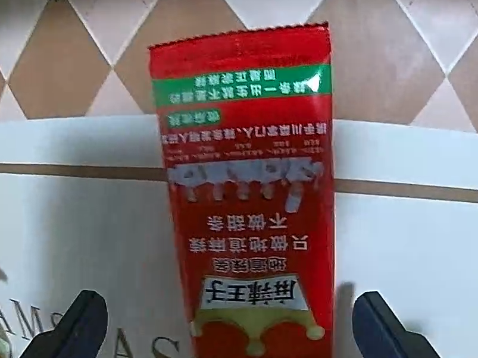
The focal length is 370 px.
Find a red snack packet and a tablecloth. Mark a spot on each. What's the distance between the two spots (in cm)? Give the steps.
Red snack packet: at (249, 204), depth ≈ 12.4 cm
Tablecloth: at (437, 266), depth ≈ 13.0 cm
Difference in the image plane ≈ 8.2 cm
Depth difference = 13.0 - 12.4 = 0.6 cm
Straight-line distance = sqrt(difference in the image plane^2 + depth difference^2) = sqrt(8.2^2 + 0.6^2) = 8.2 cm
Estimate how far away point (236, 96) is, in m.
0.115
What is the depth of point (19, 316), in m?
0.188
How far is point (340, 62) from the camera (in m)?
0.120
